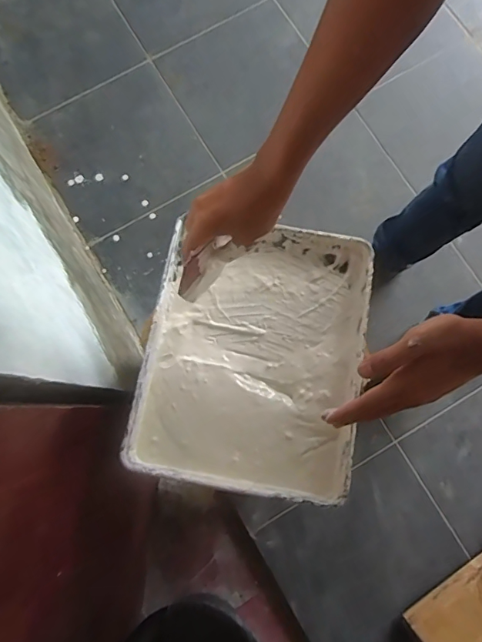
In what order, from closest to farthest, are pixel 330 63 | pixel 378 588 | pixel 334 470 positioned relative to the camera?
1. pixel 330 63
2. pixel 334 470
3. pixel 378 588

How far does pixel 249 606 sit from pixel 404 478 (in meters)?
0.45

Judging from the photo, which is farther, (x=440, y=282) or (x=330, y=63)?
(x=440, y=282)

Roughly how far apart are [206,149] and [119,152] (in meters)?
0.23

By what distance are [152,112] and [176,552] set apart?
1091mm

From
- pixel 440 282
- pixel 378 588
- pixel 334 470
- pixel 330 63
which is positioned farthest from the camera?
pixel 440 282

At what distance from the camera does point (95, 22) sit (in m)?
1.23

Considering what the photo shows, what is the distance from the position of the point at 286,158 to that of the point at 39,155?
98.1cm

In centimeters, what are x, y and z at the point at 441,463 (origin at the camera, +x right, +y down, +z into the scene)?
(45.7, 32.4, 103.4)

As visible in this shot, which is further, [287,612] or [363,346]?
[287,612]

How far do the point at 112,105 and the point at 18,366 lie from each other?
3.330 ft

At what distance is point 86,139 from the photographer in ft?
3.89

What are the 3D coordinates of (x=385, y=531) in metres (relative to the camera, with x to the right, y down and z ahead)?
(0.320, 0.467, 1.005)

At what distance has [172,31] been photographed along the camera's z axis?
1.24 metres

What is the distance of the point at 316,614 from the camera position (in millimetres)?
979

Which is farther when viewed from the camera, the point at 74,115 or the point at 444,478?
the point at 74,115

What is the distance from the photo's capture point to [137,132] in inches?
47.23

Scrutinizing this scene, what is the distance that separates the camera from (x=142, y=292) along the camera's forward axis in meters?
1.12

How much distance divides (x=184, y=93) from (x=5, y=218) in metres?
0.79

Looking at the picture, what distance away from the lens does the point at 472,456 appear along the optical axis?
1033 millimetres

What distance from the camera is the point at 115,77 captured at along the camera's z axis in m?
1.22

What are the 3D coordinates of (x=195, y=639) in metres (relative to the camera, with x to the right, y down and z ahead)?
(-0.100, 0.705, 1.005)

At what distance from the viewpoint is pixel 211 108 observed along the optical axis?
3.940 ft
